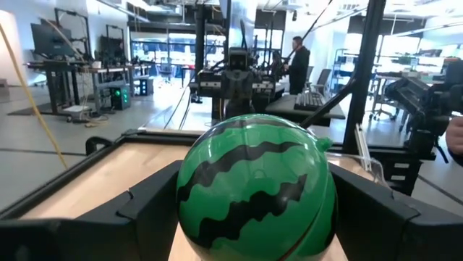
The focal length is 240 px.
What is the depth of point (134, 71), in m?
5.079
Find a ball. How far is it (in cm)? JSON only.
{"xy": [257, 207], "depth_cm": 6.7}
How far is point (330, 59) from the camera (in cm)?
484.4
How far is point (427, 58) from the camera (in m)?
4.280
